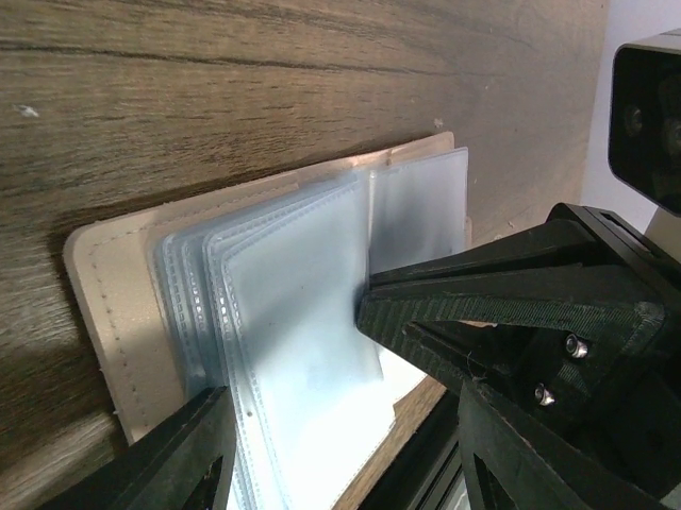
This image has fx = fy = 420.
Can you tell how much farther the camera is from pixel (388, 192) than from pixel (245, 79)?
0.05 m.
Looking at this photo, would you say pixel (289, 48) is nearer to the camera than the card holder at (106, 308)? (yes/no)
No.
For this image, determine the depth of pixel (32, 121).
0.07 m.
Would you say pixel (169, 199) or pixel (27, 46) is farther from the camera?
Pixel (169, 199).
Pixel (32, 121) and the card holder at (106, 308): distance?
0.03 m.
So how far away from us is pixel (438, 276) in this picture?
0.14 m.
